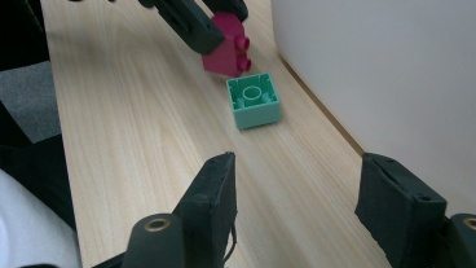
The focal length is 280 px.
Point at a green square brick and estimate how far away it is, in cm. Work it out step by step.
Pixel: (255, 100)
Edge pixels: (249, 75), (260, 125)
Span in pixels = sqrt((260 - 249)^2 + (125 - 75)^2) = 51 px
Physical span ≈ 3.8 cm
Depth = focal length * physical span / span in pixels = 280 * 3.8 / 51 = 20.9 cm
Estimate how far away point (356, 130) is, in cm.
17.2
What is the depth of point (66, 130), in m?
0.211
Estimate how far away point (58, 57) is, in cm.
26.3
